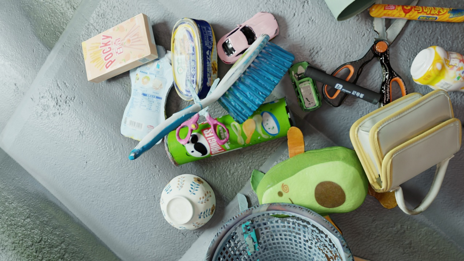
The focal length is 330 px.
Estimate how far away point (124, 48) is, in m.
0.636
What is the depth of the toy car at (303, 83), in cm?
59.3
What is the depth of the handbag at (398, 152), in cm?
52.6
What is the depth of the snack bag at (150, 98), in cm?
65.6
